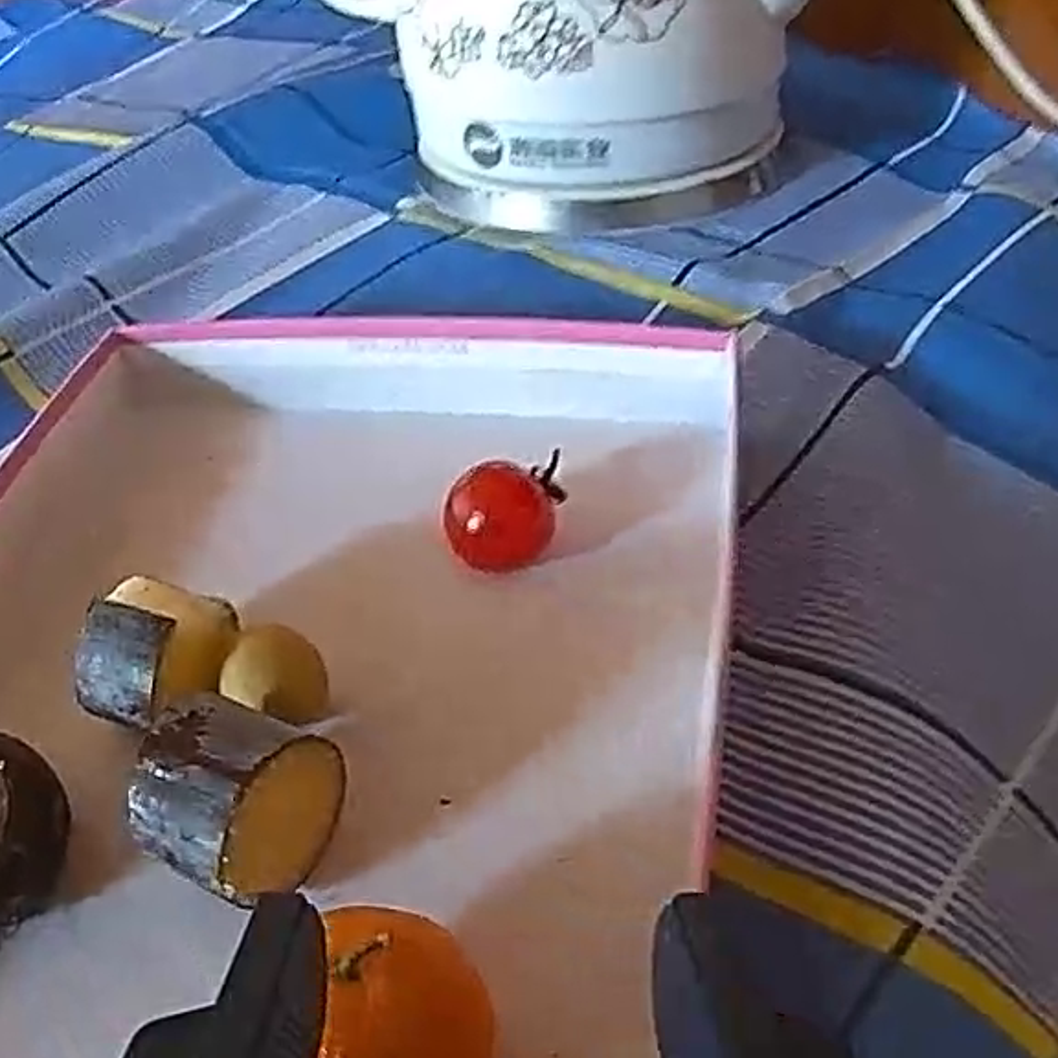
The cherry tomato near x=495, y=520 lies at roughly 25.9 centimetres from the camera.
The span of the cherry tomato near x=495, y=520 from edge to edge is 2.6 centimetres.
